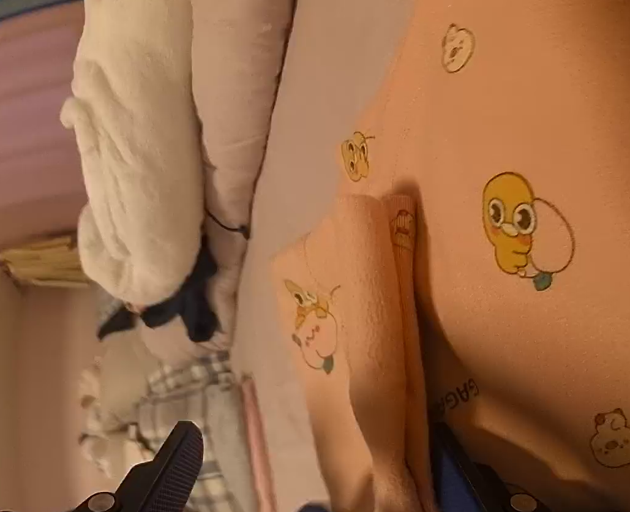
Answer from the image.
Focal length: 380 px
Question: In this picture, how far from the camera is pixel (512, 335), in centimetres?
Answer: about 8.3 centimetres

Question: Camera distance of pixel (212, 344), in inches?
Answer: about 33.3 inches

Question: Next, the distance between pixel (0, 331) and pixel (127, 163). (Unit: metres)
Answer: about 1.437 metres

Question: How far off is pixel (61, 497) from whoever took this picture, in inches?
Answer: about 40.2 inches

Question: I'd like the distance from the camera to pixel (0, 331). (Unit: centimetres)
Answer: about 118.5 centimetres

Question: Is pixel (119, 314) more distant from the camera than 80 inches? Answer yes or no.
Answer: no

